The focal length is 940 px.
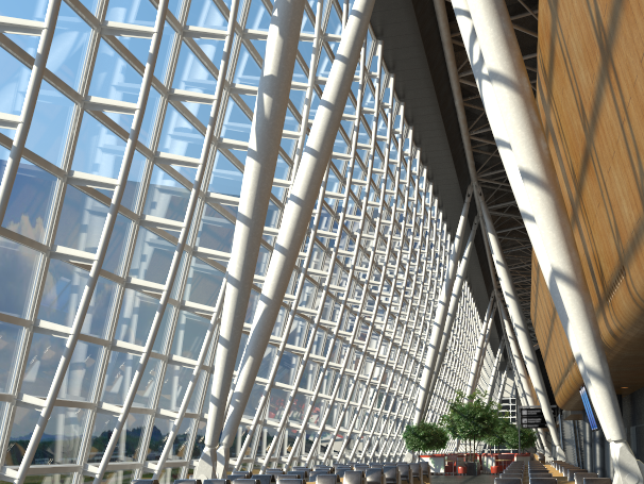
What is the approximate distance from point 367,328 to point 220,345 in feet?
72.0

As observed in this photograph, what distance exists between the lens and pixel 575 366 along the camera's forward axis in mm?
26010

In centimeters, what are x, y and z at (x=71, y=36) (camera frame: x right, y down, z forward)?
(-353, -286, 1359)

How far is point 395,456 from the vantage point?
2192 inches

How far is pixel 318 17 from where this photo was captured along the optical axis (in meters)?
22.3

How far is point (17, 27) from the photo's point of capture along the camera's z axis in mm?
11304

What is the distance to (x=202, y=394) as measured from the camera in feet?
69.3

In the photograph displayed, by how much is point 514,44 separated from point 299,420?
17266mm

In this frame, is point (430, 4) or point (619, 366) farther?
point (430, 4)

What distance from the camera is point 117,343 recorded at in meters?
16.0

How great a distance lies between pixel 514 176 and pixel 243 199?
5637 millimetres

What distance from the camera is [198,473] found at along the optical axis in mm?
17530

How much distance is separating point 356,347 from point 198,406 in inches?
651

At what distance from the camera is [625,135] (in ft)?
34.0

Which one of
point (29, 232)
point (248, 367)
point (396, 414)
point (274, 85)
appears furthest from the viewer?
point (396, 414)

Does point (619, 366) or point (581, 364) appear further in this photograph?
point (619, 366)

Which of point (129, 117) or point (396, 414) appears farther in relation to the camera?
point (396, 414)

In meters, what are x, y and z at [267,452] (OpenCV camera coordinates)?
(-1.61, 6.25, 27.47)

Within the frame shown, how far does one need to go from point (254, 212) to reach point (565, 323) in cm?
619

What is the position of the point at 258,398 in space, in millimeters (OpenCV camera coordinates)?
(-1730, 4284, 25602)

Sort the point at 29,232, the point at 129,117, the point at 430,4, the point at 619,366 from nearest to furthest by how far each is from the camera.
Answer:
the point at 29,232 < the point at 129,117 < the point at 619,366 < the point at 430,4

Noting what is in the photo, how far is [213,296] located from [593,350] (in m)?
8.44

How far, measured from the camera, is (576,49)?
470 inches
